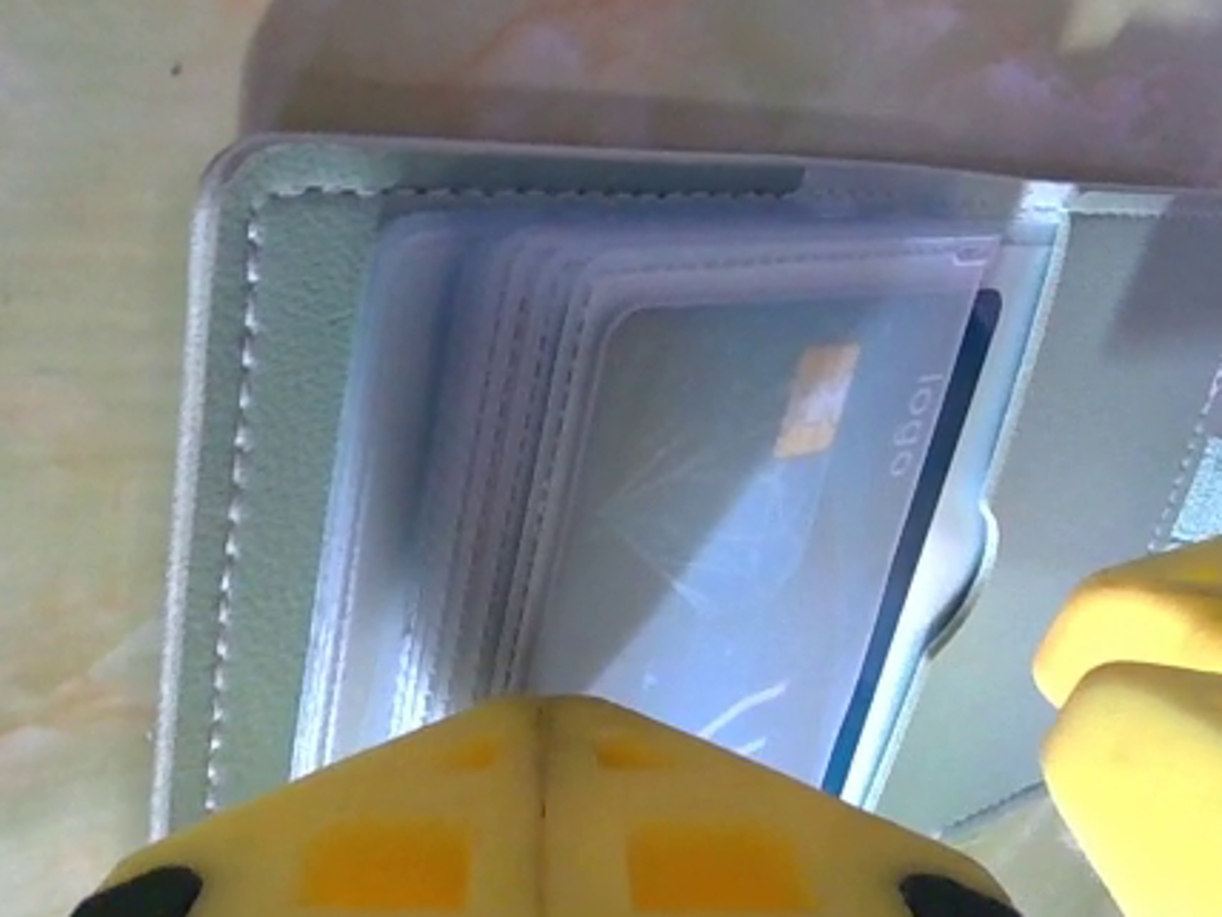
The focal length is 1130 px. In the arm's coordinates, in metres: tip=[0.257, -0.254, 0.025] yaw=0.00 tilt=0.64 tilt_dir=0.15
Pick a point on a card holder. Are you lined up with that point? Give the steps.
Card holder: pixel (503, 378)
Spot straight below the gripper: (544, 687)
Gap right in the image ≈ -0.004 m
Gap up in the image ≈ 0.030 m
Image right, in the arm's axes = (cos(yaw), sin(yaw)) = (cos(0.00), sin(0.00)) = (1.000, 0.000)
Image up, in the arm's axes = (-sin(yaw), cos(yaw)) = (0.000, 1.000)
Move = gap right · image right + gap up · image up = -0.004 · (1.000, 0.000) + 0.030 · (0.000, 1.000) = (-0.004, 0.030) m
Target = tip + move = (0.257, -0.254) + (-0.004, 0.030) = (0.253, -0.224) m
Length of the move = √((-0.004)² + 0.030²) = 0.030 m
Lined up (within 0.02 m)? 0.030 ≥ 0.02, so no
